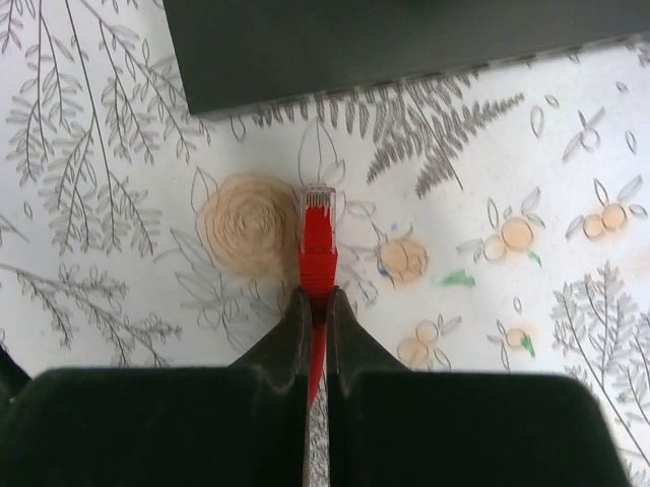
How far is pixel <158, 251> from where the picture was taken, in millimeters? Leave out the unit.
150
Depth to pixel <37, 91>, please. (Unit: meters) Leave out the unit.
0.136
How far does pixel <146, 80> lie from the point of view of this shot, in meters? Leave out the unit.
0.136
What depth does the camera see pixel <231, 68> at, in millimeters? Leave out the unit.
121
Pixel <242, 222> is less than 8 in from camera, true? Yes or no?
Yes.
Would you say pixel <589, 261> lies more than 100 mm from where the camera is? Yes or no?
Yes.
